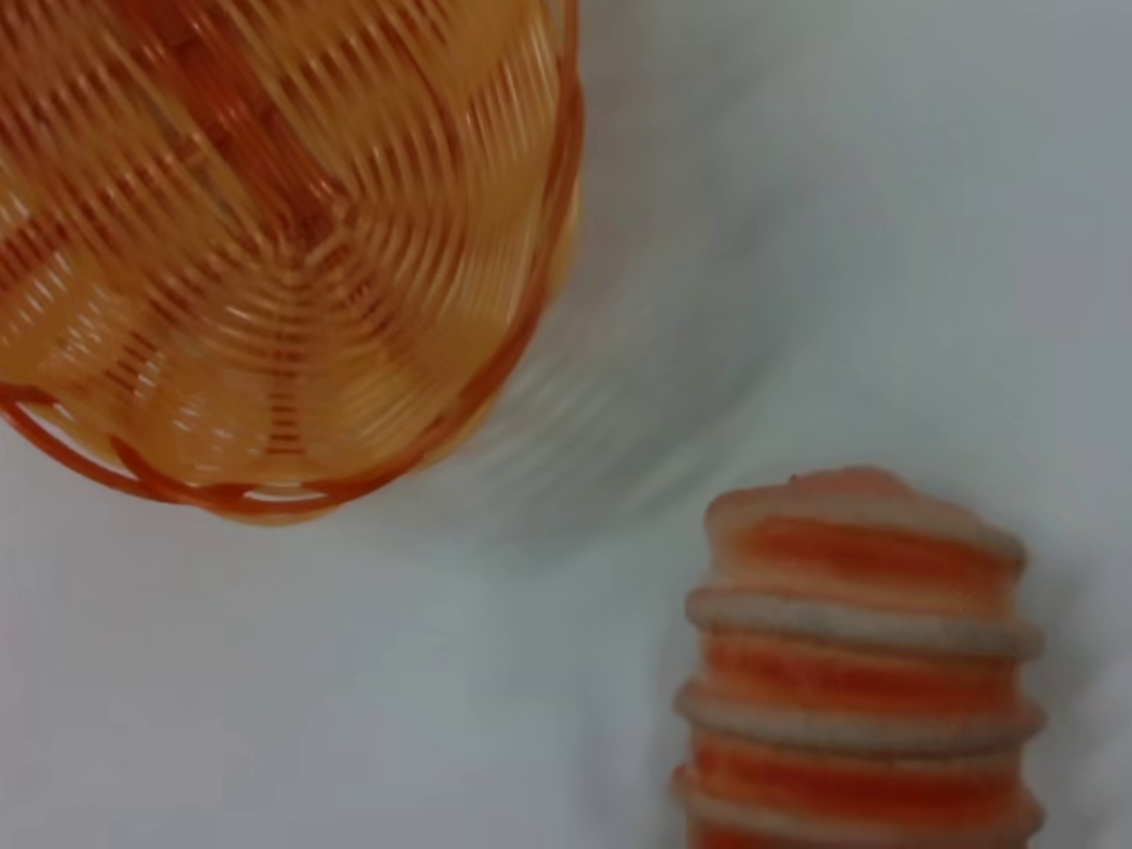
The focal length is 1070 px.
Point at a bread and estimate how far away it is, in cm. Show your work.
Pixel: (860, 680)
Opposite edges: (699, 658), (1030, 658)
Span in pixels = 1030 - 699 = 331 px
Real span ≈ 5.2 cm
Depth = focal length × real span / span in pixels = 1070 × 5.2 / 331 = 16.8 cm
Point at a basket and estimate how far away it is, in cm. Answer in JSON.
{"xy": [266, 248], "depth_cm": 19.6}
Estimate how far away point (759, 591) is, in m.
0.17
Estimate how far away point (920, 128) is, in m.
0.21
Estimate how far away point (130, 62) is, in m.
0.20
